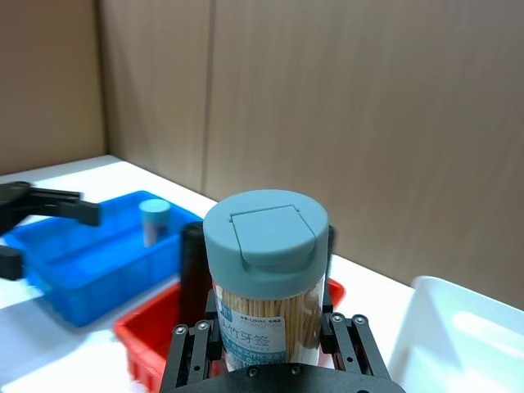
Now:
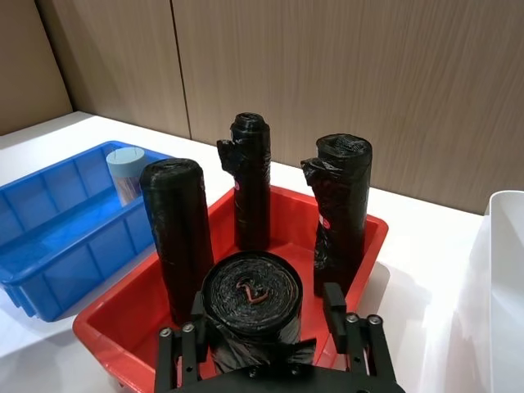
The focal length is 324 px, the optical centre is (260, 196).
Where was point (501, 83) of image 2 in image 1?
[441, 196]
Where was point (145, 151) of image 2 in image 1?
[170, 205]
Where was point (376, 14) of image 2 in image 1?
[358, 132]
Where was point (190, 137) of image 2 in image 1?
[201, 192]
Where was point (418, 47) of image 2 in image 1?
[386, 160]
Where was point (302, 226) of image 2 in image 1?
hidden
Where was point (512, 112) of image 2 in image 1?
[449, 218]
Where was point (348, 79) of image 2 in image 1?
[334, 172]
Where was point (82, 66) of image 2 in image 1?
[123, 120]
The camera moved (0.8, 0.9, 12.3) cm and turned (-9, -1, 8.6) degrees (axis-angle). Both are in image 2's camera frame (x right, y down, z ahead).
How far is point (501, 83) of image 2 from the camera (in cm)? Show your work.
In image 1: (441, 196)
Lens distortion: small
Without the rotation = (441, 196) rotated by (9, 1, -8.6) degrees = (446, 116)
Disparity in x = 446 - 501 = -55 px
Pixels from centre = 446 - 260 = 186 px
Depth = (focal length * move right - pixels from centre * move ahead) / disparity = (324 * 0.8 - 186 * 12.3) / (-55) = (259.2 - 2287.8) / (-55) = -2028.6 / (-55) = 36.9 cm
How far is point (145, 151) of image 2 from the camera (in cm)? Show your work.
In image 1: (170, 205)
Lens distortion: small
Without the rotation = (170, 205) rotated by (9, 1, -8.6) degrees = (174, 167)
Disparity in x = 174 - 145 = 29 px
Pixels from centre = 174 - 260 = -86 px
Depth = (focal length * move right - pixels from centre * move ahead) / disparity = (324 * 0.8 - (-86) * 12.3) / 29 = (259.2 - (-1057.8)) / 29 = 1317 / 29 = 45.4 cm
